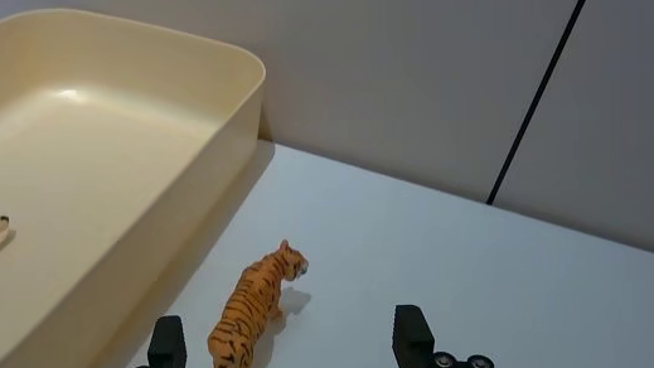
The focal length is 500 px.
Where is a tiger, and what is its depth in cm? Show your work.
Position in the image: (247, 310)
Endpoints: (213, 328), (254, 349)
Apparent size = √((254 - 213)² + (349 - 328)²) = 46 px
Actual size ≈ 2.4 cm
Depth = focal length × actual size / apparent size = 500 × 2.4 / 46 = 26.1 cm
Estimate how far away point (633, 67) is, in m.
0.305
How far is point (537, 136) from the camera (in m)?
0.358
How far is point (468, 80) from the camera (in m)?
0.353
